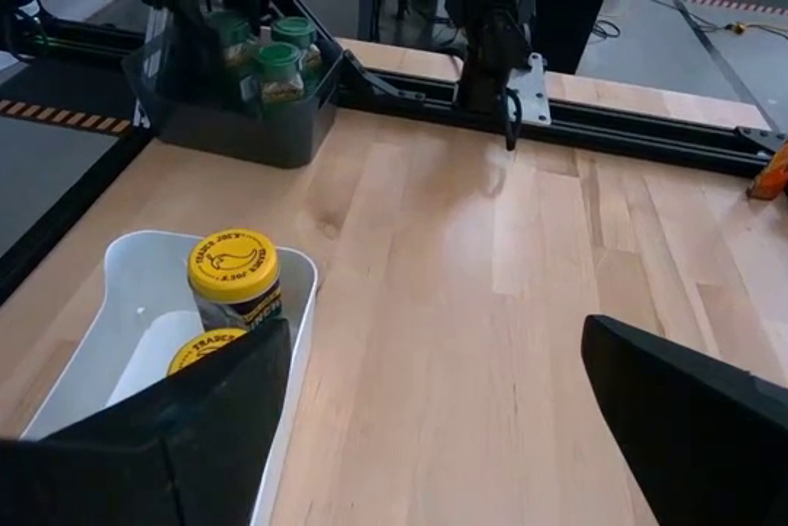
As a shutter curtain closes across the frame starting from the right, which is hidden last, the yellow-capped spice jar at column 232, row 257 or the red-orange packet at column 768, row 184? Format: JSON
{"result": "the yellow-capped spice jar"}
To shift a digital zoom from framing the red-orange packet at column 768, row 184 to framing the yellow-capped spice jar at column 232, row 257, which horizontal direction must the view pan in the image, left or right? Format: JSON
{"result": "left"}
Suppose the lens is sharp at the distance of the small green-capped spice jar at column 277, row 56. Is the yellow-capped spice jar at column 232, row 257 blurry from being behind the focus or in front of the focus? Format: JSON
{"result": "in front of the focus"}
